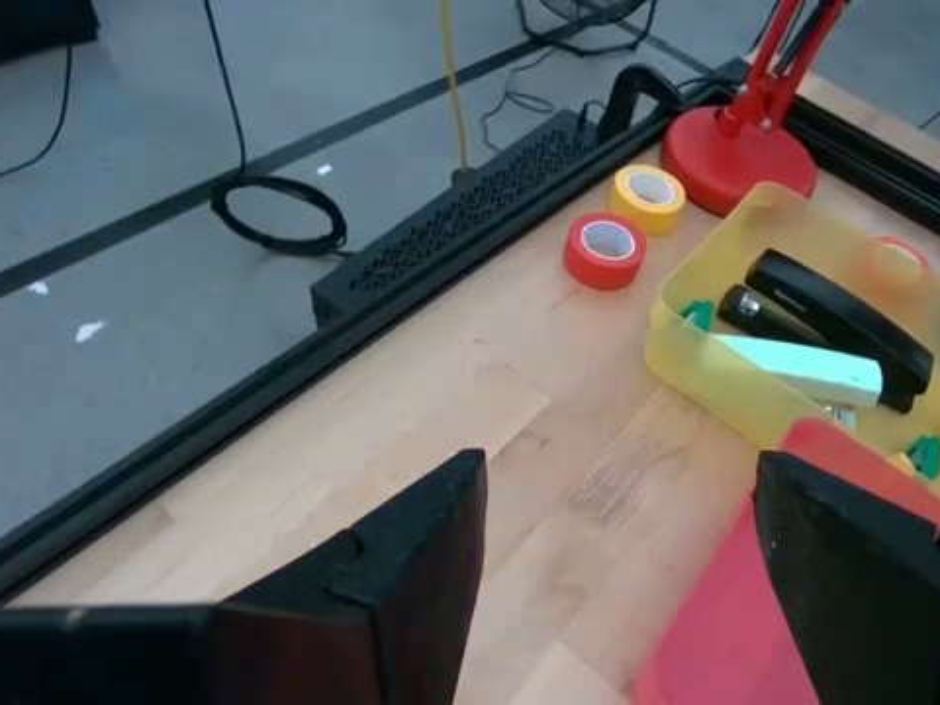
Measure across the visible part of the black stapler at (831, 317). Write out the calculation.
Real size: about 14.7 cm
Endpoints: (758, 258), (923, 391)
Size in pixels = sqrt((923 - 758)^2 + (391 - 258)^2) = 212 px
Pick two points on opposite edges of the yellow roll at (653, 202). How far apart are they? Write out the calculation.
Real size: about 6.2 cm
Endpoints: (614, 182), (680, 216)
Size in pixels = sqrt((680 - 614)^2 + (216 - 182)^2) = 74 px
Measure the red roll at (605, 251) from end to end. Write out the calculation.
Real size: about 5.7 cm
Endpoints: (568, 239), (641, 263)
Size in pixels = sqrt((641 - 568)^2 + (263 - 239)^2) = 77 px
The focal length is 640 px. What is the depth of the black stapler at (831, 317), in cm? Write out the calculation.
Distance from the camera = focal length * real size / size in pixels = 640 * 14.7 / 212 = 44.4 cm
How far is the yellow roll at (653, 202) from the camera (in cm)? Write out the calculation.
Distance from the camera = focal length * real size / size in pixels = 640 * 6.2 / 74 = 53.6 cm
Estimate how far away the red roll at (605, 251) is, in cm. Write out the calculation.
Distance from the camera = focal length * real size / size in pixels = 640 * 5.7 / 77 = 47.4 cm
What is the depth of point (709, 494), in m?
0.395
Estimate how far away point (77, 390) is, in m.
1.251
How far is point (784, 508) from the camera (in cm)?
9.3
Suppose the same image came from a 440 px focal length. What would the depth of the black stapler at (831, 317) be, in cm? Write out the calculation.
Distance from the camera = focal length * real size / size in pixels = 440 * 14.7 / 212 = 30.5 cm
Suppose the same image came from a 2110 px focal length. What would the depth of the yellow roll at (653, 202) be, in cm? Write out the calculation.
Distance from the camera = focal length * real size / size in pixels = 2110 * 6.2 / 74 = 176.8 cm
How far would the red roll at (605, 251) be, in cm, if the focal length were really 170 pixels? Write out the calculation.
Distance from the camera = focal length * real size / size in pixels = 170 * 5.7 / 77 = 12.6 cm
